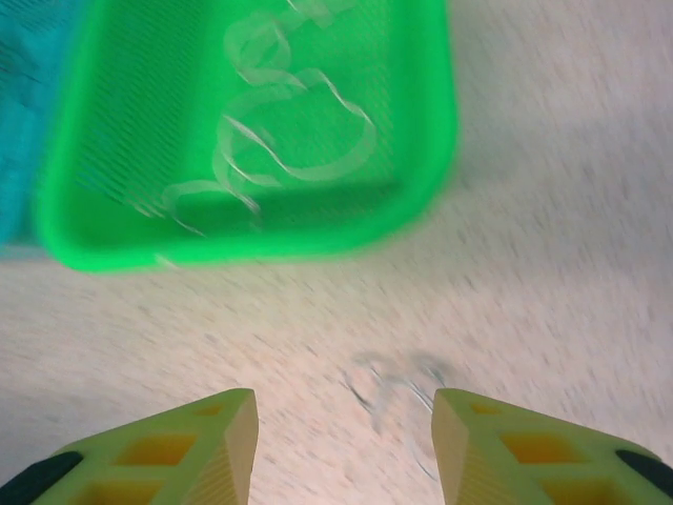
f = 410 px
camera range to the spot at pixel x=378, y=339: 10.6 in
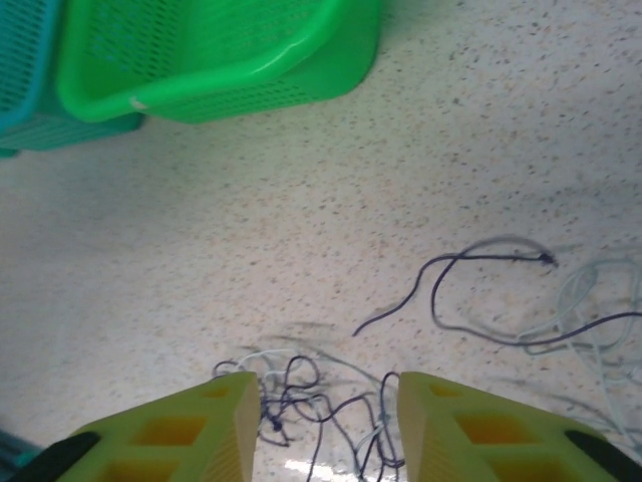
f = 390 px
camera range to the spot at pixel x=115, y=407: 14.0 in
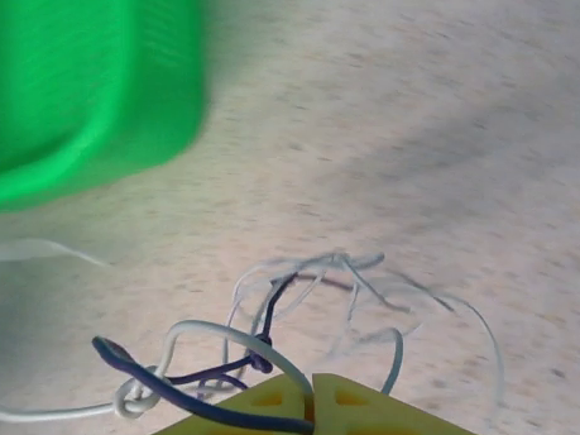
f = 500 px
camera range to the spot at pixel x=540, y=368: 8.0 in
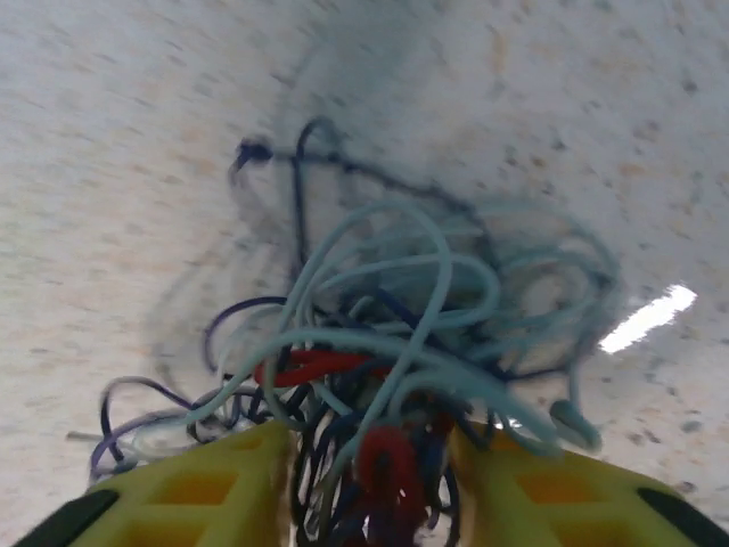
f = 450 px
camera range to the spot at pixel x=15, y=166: 5.2 in
